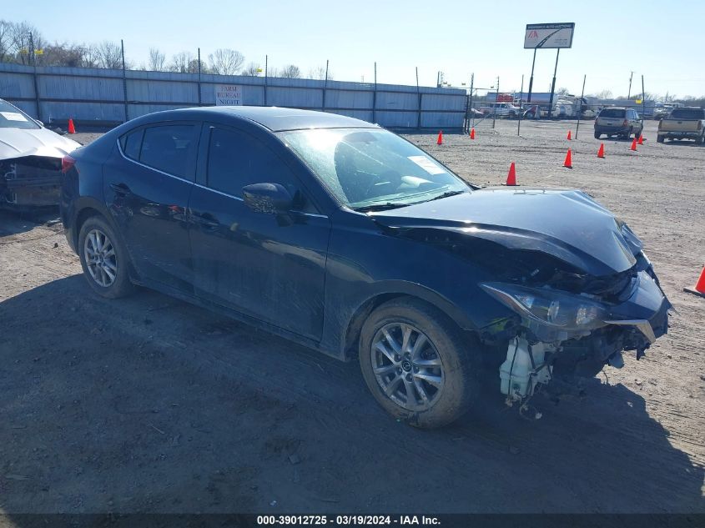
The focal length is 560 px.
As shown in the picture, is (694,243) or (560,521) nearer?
(560,521)

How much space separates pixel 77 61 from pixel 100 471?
44.7 metres

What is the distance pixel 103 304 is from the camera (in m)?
5.32

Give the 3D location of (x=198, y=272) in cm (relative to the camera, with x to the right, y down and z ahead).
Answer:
(-123, 7, 446)

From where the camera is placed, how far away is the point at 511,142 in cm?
2761

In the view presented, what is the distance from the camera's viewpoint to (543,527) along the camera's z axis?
2719 millimetres

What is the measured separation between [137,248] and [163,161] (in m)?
0.80

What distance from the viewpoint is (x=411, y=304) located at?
334 centimetres

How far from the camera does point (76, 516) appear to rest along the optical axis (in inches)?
107

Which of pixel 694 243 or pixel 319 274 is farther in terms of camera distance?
pixel 694 243

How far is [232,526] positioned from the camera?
2.69m

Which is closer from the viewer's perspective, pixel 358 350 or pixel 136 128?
pixel 358 350

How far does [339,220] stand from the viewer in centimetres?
364

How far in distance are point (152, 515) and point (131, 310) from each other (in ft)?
9.16

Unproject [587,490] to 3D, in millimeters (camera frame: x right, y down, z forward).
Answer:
(1251, 1202, 2990)

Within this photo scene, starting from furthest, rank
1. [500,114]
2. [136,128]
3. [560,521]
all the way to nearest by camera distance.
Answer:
[500,114]
[136,128]
[560,521]

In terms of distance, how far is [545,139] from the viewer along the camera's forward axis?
2991 cm

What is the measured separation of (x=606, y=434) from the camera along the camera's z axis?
11.4 feet

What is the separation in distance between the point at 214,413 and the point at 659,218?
9031mm

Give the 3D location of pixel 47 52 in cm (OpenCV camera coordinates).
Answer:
(-2293, -1590, 4234)

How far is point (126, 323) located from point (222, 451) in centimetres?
216

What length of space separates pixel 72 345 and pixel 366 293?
2.57 metres

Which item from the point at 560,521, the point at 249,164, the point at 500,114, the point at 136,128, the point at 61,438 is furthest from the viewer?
the point at 500,114
